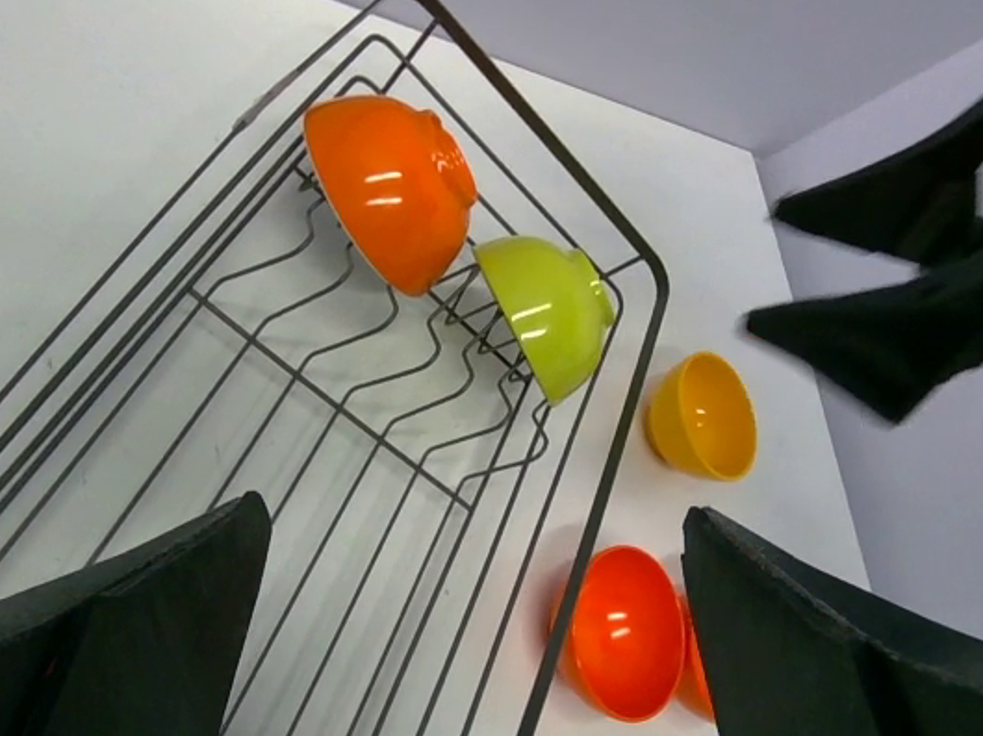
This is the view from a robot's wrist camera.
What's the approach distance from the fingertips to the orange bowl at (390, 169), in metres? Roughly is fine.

Around 0.25 metres to go.

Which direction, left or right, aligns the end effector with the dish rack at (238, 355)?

It's left for the dish rack at (238, 355).

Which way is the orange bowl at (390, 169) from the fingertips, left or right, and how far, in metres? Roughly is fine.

Estimate: 0.05 metres to the left.

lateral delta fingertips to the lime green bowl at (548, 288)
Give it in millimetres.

29 millimetres to the right, more or less.

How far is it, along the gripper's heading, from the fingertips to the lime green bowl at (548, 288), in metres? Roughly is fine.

0.24 metres ahead.

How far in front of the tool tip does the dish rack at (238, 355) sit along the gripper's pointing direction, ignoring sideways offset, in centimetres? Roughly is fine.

Around 20 centimetres to go.

